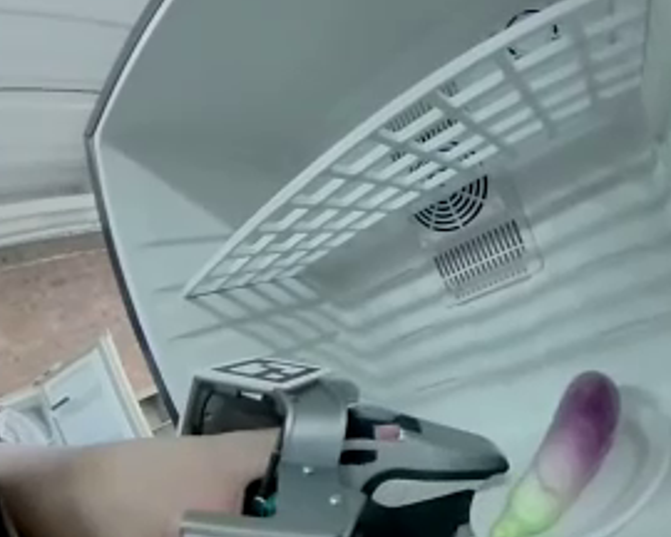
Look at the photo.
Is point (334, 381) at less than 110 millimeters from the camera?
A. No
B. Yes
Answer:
A.
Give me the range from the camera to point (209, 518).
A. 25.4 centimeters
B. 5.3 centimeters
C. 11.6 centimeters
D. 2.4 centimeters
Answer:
C.
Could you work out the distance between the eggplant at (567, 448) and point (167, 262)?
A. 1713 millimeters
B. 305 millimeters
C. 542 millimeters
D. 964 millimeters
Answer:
B.
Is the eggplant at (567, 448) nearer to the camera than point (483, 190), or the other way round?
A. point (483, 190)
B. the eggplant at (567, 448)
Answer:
B.
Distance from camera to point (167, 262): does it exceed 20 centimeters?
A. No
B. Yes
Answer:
B.
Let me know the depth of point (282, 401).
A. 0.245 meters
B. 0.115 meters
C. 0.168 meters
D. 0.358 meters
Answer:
C.
